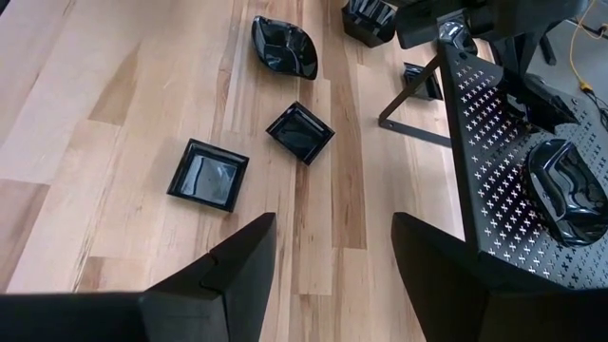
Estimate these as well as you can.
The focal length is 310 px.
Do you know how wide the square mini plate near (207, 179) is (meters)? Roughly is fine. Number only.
0.06
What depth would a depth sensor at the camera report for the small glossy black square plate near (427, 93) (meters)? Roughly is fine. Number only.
0.48
